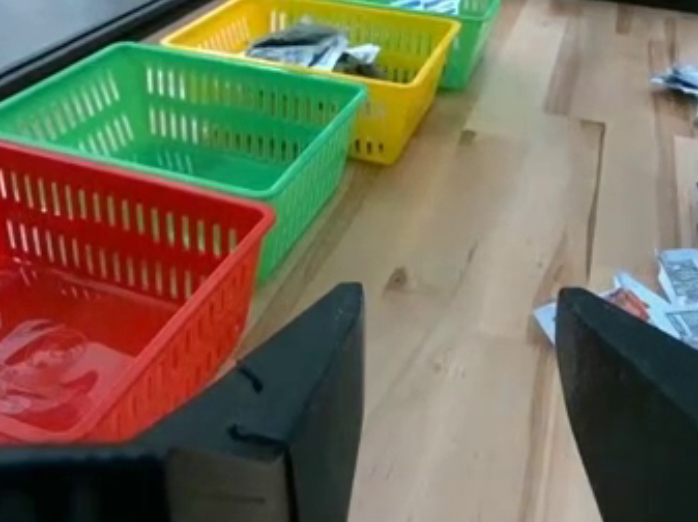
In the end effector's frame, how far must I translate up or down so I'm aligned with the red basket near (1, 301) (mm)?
down 89
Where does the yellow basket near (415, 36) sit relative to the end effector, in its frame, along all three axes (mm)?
left 5; up 0; forward 394
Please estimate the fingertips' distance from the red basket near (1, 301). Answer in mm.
268
